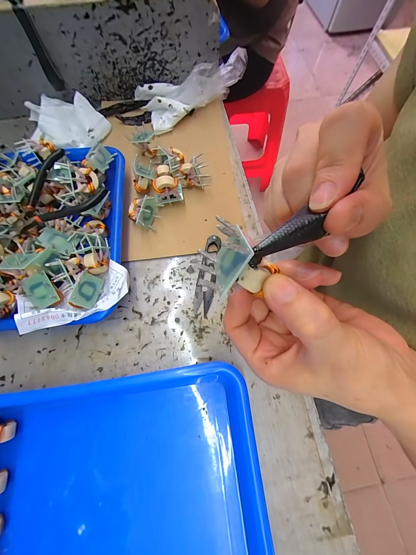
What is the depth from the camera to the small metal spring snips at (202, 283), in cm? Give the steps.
Opposite edges: (215, 235), (204, 316)
Physical span across the view ≈ 10.4 cm
Span in the image = √((215 - 204)² + (316 - 235)²) = 82 px
Focal length ≈ 220 px
Distance = focal length · physical span / span in the image = 220 · 10.4 / 82 = 27.9 cm
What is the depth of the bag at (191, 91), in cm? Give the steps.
Opposite edges: (135, 99), (247, 57)
Physical span across the view ≈ 19.6 cm
Span in the image = √((247 - 135)² + (99 - 57)²) = 120 px
Distance = focal length · physical span / span in the image = 220 · 19.6 / 120 = 35.9 cm
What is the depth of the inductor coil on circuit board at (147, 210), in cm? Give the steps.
Opposite edges: (153, 196), (140, 226)
Physical span across the view ≈ 4.4 cm
Span in the image = √((153 - 140)² + (226 - 196)²) = 33 px
Distance = focal length · physical span / span in the image = 220 · 4.4 / 33 = 29.3 cm
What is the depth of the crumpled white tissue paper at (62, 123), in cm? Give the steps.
Opposite edges: (30, 119), (107, 119)
Physical span across the view ≈ 11.9 cm
Span in the image = 107 - 30 = 77 px
Distance = focal length · physical span / span in the image = 220 · 11.9 / 77 = 34.0 cm
